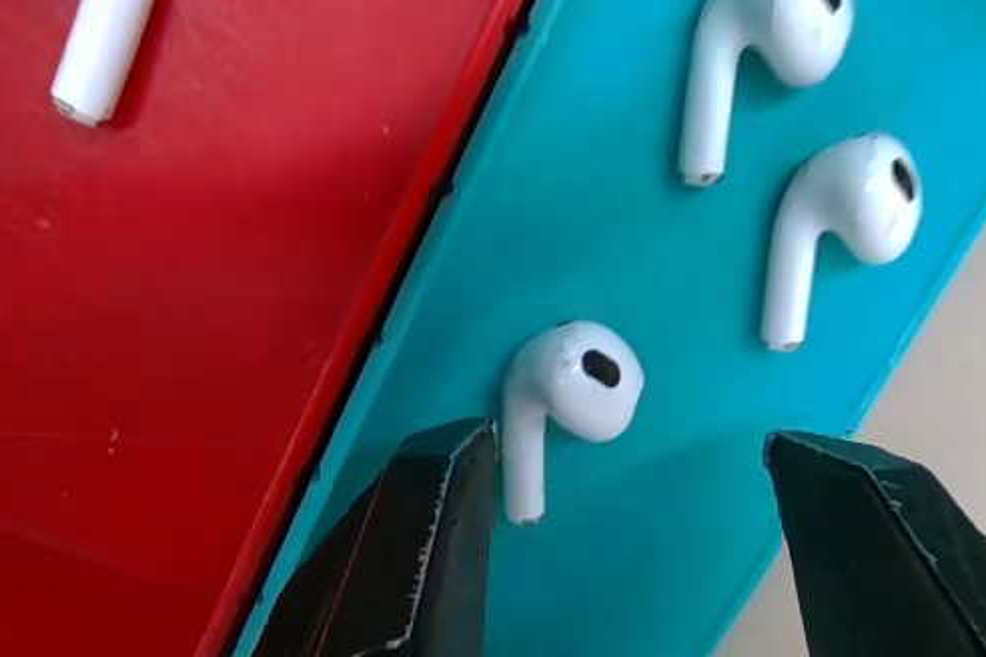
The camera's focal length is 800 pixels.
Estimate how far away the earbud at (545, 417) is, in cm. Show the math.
Real span ≈ 2.3 cm
Endpoints: (504, 461), (621, 338)
Span in the image = sqrt((621 - 504)^2 + (461 - 338)^2) = 170 px
Depth = focal length * real span / span in the image = 800 * 2.3 / 170 = 10.8 cm
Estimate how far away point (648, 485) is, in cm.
11.5
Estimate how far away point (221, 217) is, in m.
0.097
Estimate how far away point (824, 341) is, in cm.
11.4
